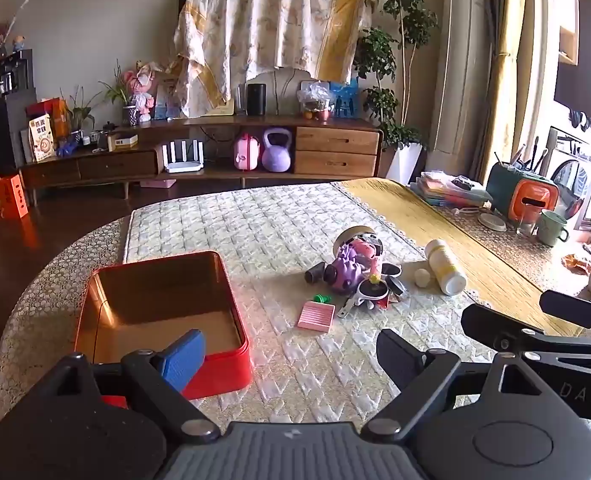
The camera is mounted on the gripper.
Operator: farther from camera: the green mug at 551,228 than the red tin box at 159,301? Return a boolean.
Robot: true
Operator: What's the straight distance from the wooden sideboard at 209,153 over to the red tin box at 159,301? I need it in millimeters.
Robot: 1820 mm
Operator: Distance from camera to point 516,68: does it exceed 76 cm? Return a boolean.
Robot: true
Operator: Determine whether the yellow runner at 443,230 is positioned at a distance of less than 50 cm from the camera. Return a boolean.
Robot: false
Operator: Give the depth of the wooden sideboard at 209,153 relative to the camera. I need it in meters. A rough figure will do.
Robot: 2.05 m
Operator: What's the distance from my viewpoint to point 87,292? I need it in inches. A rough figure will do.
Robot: 13 in
